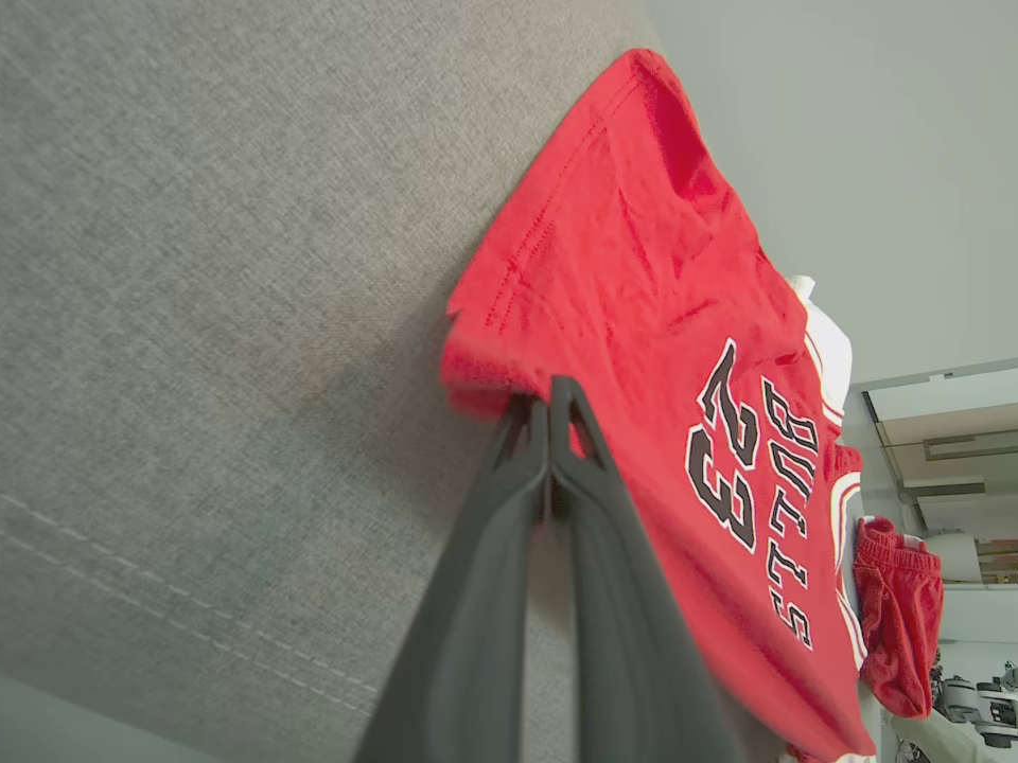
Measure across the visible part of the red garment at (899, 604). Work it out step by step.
Actual size ≈ 16.7 cm
Edges: (895, 531), (906, 716)
Size in the image = √((906 - 895)² + (716 - 531)²) = 185 px
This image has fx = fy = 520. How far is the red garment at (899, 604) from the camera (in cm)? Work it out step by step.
Depth = focal length · actual size / size in the image = 520 · 16.7 / 185 = 46.9 cm
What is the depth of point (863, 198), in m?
0.68
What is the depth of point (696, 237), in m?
0.27
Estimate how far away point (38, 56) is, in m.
0.10
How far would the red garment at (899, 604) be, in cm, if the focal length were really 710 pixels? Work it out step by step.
Depth = focal length · actual size / size in the image = 710 · 16.7 / 185 = 64.1 cm
